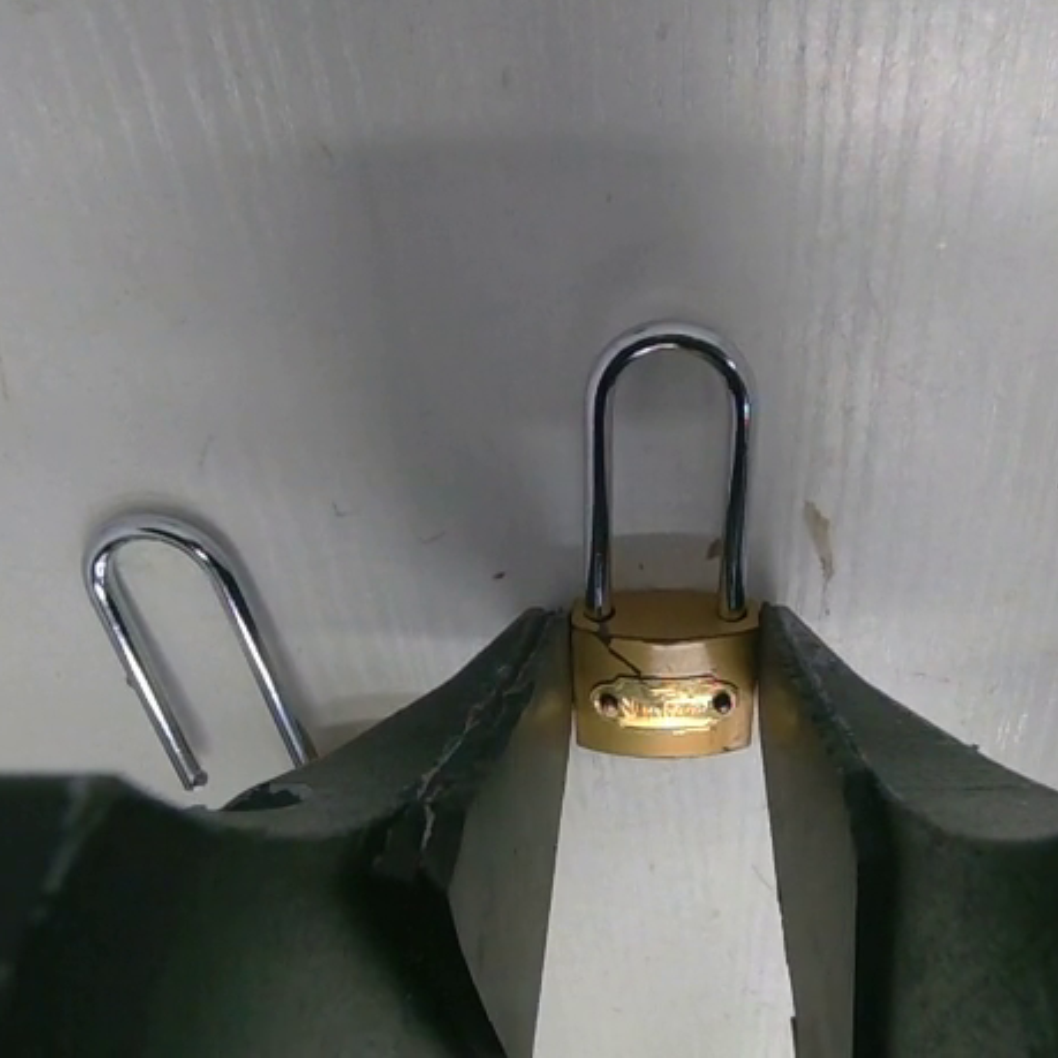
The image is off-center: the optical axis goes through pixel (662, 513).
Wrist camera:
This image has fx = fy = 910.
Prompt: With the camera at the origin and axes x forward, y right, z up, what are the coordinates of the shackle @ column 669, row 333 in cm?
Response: (12.5, 0.1, 2.5)

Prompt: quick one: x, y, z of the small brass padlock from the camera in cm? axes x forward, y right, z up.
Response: (13.8, -0.1, -2.2)

